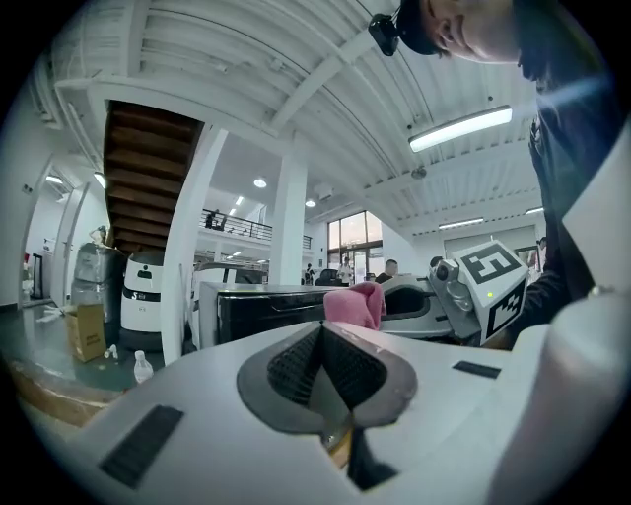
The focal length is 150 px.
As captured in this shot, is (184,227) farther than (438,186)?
No

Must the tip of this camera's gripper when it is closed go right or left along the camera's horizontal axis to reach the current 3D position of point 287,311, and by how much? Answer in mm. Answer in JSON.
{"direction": "left", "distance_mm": 64}

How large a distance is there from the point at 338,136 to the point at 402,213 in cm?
285.6

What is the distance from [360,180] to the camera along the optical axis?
248.2 centimetres

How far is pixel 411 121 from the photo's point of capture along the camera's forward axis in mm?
1245

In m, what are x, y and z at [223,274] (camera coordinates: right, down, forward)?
(-0.956, 0.261, 1.314)

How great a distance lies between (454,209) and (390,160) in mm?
2594

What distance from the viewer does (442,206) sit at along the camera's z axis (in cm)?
300.2

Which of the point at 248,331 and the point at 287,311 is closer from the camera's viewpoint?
the point at 248,331

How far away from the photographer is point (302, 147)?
1602 mm

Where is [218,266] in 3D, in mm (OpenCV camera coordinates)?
(-1005, 182, 1304)

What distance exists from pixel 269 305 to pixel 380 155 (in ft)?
7.846

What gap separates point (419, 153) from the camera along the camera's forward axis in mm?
1687

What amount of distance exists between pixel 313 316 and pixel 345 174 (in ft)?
7.887

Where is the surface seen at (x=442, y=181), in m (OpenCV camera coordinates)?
(2.290, -1.245, 2.174)

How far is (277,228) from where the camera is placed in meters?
1.411

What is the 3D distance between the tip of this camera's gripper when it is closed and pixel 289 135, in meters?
2.042

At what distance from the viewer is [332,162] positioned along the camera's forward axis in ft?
6.574

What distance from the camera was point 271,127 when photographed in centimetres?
130.0

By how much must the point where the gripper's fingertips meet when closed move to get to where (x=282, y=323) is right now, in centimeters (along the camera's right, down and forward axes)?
(-7.0, 7.2, 12.0)

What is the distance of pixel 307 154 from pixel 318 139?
30.1cm

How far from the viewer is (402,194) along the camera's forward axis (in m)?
2.785

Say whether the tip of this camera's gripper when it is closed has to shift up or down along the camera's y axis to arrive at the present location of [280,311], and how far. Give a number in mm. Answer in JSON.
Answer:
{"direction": "down", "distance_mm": 52}

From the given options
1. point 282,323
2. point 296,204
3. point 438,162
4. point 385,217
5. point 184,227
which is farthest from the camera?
point 385,217

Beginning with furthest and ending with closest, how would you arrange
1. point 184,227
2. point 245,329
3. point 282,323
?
point 184,227, point 282,323, point 245,329

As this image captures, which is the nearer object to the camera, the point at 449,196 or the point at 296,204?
the point at 296,204

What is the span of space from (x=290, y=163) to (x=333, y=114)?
0.753m
